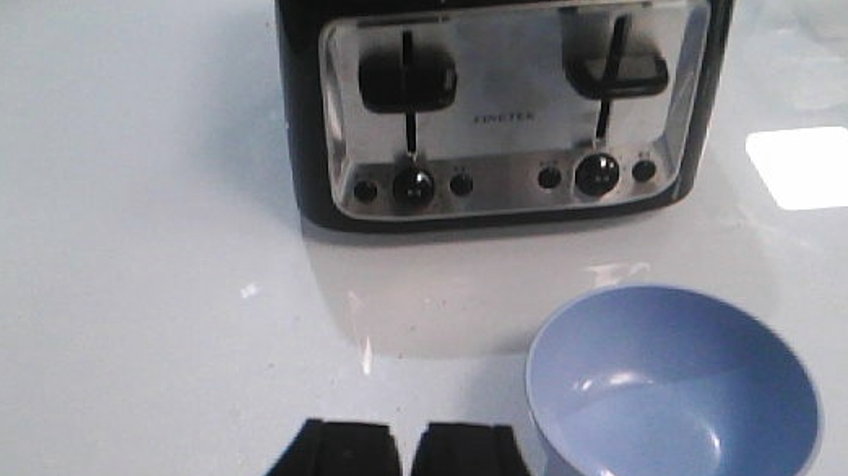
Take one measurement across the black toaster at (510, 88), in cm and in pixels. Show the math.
Actual size ≈ 24.7 cm
Opposite edges: (285, 88), (715, 88)
Apparent size = 715 - 285 = 430 px
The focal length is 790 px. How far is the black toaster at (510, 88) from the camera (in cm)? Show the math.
Depth = focal length × actual size / apparent size = 790 × 24.7 / 430 = 45.4 cm
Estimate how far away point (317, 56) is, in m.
0.427
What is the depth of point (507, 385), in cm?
44.9
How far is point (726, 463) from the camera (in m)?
0.400
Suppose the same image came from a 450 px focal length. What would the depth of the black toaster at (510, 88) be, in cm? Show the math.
Depth = focal length × actual size / apparent size = 450 × 24.7 / 430 = 25.8 cm
